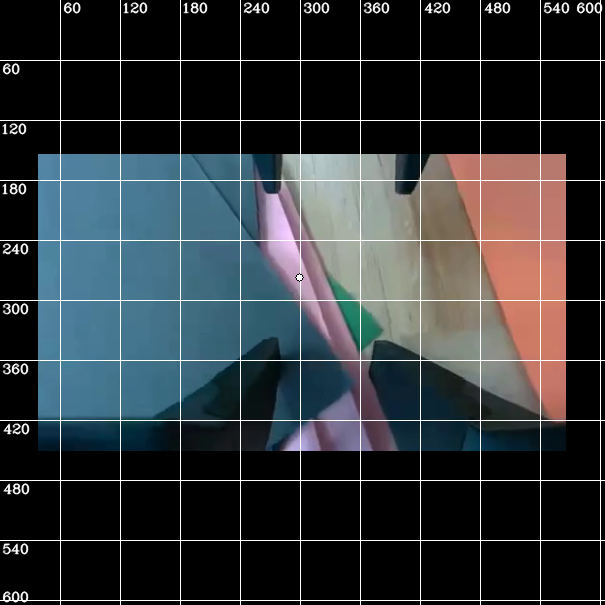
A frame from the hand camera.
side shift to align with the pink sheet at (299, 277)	9 mm left
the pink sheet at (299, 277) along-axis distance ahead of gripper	14 mm
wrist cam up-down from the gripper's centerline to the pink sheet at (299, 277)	23 mm up
